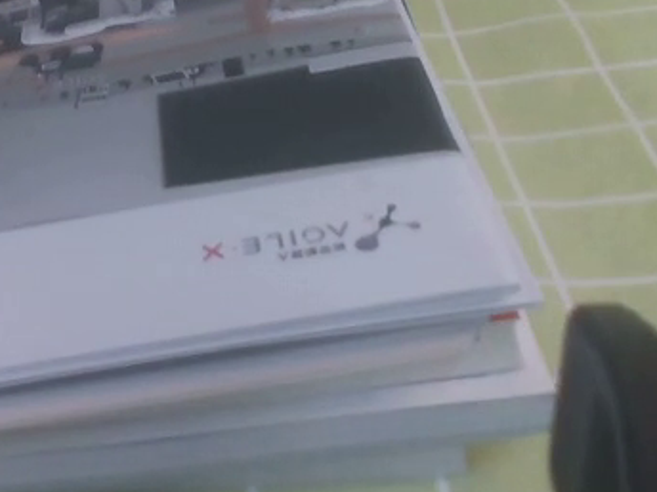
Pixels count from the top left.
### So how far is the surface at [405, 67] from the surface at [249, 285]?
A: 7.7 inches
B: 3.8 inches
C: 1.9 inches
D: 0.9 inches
B

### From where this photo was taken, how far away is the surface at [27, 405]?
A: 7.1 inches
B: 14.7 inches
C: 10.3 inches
C

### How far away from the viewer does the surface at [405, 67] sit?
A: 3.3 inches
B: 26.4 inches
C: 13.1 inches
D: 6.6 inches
C

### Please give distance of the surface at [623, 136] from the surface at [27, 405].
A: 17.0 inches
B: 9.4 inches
B

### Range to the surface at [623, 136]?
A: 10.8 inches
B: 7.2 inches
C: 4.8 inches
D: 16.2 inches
D

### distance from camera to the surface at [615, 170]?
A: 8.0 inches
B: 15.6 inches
B

